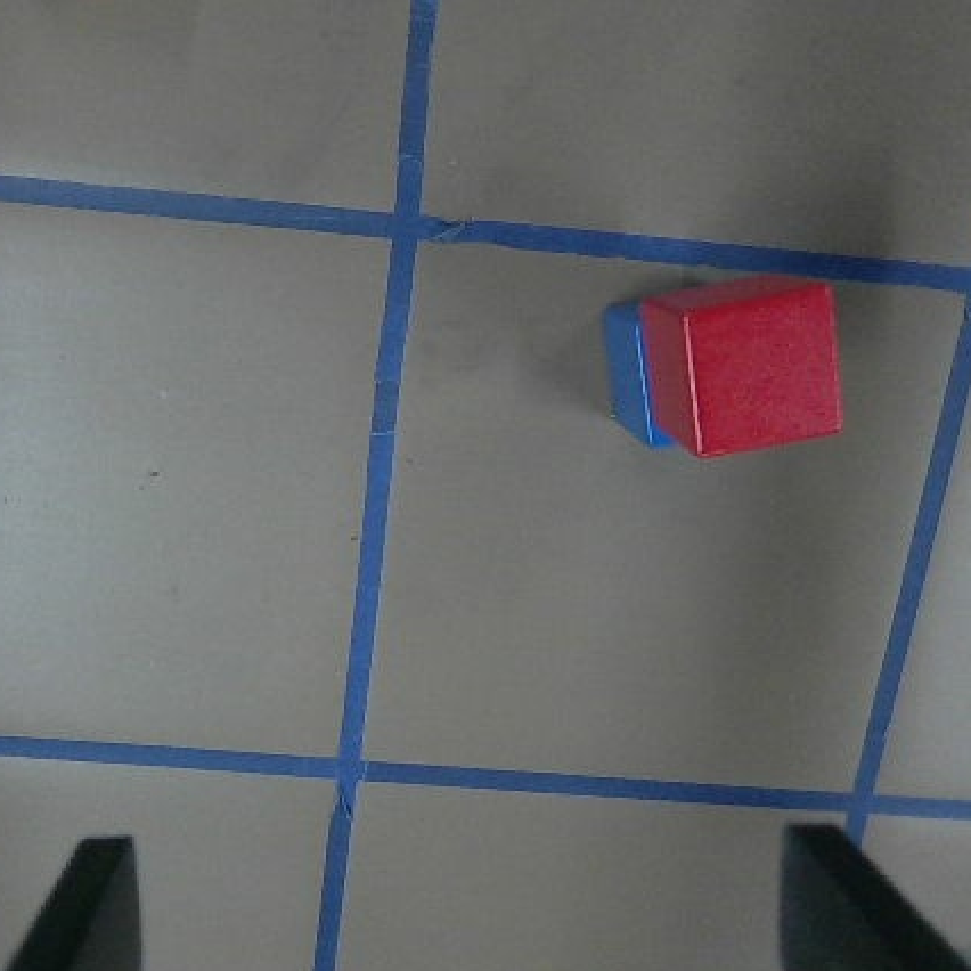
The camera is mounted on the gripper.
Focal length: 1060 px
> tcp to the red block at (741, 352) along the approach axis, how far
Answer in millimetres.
189 mm
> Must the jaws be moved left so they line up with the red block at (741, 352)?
no
